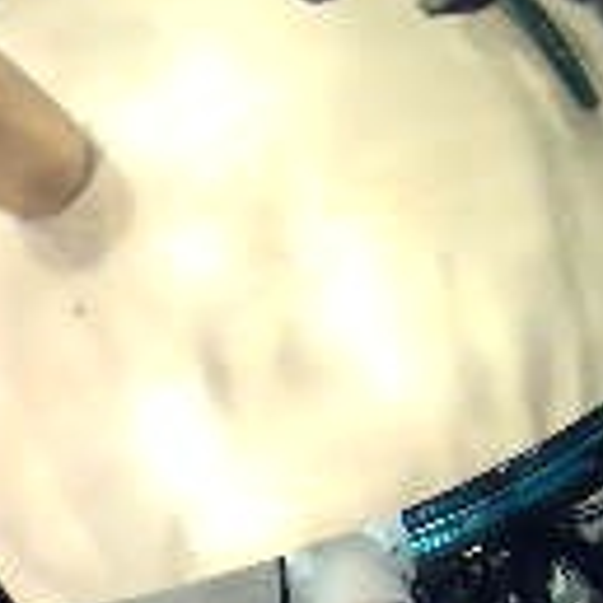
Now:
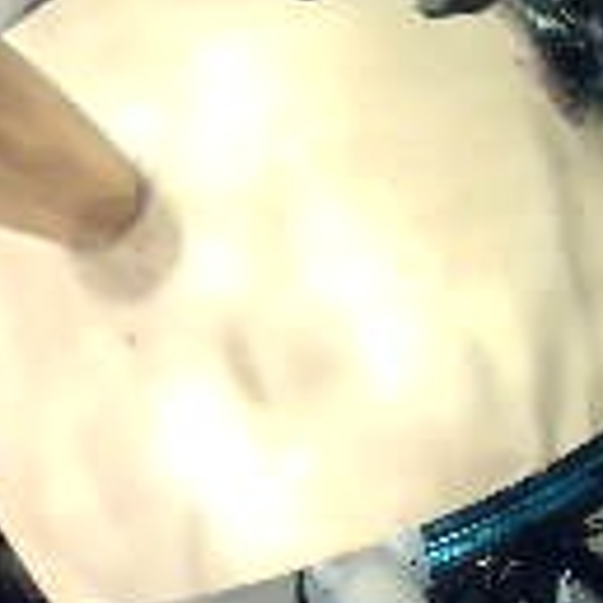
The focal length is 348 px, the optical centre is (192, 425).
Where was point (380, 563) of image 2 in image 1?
[357, 553]
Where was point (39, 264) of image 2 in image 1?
out of view
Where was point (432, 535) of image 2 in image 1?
[415, 521]
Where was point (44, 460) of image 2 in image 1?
[2, 447]
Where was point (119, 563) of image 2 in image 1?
[82, 556]
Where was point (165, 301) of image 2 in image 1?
[123, 273]
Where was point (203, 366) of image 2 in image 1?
[163, 342]
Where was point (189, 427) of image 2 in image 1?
[149, 408]
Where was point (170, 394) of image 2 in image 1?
[129, 373]
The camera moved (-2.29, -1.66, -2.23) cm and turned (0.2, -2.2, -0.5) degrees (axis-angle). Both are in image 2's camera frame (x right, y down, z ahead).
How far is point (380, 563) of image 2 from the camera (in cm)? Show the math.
Same point in image 1: (357, 553)
Lens distortion: too large to triangulate
Depth by eye ≈ 33.6 cm
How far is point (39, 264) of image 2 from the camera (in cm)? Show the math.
Same point in image 1: out of view, so can't triangulate
Depth by eye ≈ 31.7 cm
